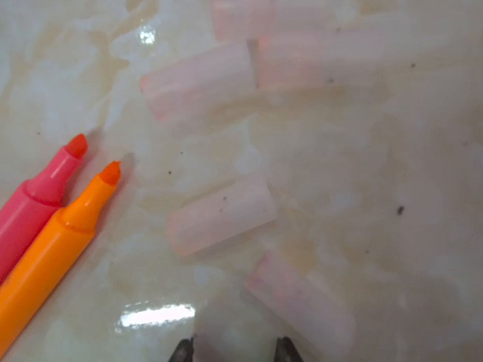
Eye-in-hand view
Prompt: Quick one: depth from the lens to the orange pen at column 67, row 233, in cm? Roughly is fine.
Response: 9 cm

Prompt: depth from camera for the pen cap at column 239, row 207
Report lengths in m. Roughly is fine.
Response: 0.10 m

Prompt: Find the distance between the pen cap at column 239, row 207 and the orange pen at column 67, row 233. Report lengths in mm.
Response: 61 mm

